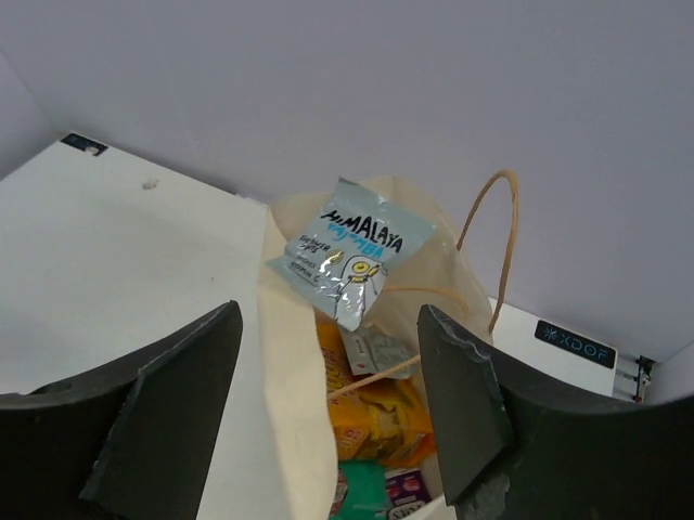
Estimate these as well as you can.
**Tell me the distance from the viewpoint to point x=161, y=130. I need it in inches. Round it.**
30 in.

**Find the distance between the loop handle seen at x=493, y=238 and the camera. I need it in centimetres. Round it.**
I'd say 58 cm.

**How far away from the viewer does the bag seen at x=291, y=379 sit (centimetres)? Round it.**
Somewhere near 29 cm.

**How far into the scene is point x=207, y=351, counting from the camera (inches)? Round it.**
4 in or so.

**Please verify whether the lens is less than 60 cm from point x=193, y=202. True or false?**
False.

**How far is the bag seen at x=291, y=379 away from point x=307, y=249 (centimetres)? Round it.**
The distance is about 10 cm.

